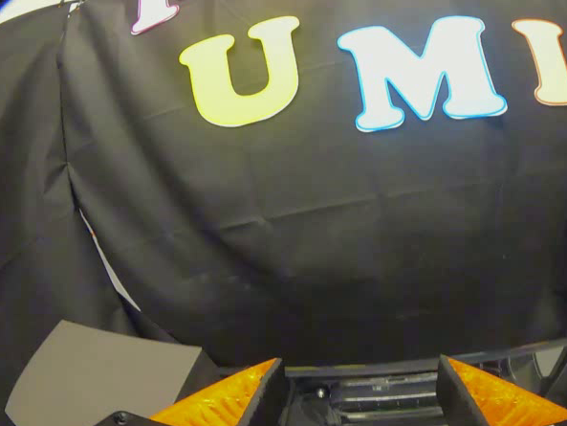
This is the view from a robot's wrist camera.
the spot at x=490, y=238 depth from viewpoint	70.8 cm
range to the spot at x=158, y=228	92.4 cm
depth order the spot at x=468, y=272 vs the spot at x=301, y=329 - farther	The spot at x=301, y=329
the spot at x=198, y=95 depth	78.9 cm
proximity winner the spot at x=380, y=227 vs the spot at x=124, y=395	The spot at x=124, y=395
